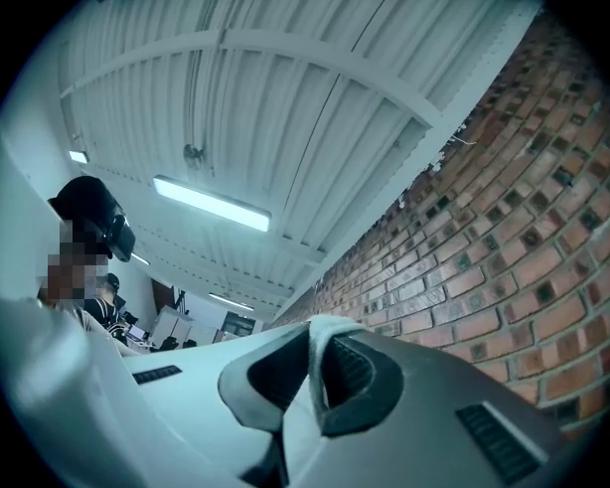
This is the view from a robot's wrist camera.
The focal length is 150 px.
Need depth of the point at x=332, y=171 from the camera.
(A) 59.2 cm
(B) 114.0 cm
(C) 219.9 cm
(B) 114.0 cm
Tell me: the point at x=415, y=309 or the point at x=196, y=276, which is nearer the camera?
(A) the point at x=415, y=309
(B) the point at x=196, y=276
(A) the point at x=415, y=309
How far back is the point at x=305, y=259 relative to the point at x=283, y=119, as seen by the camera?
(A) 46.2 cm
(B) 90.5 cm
(B) 90.5 cm
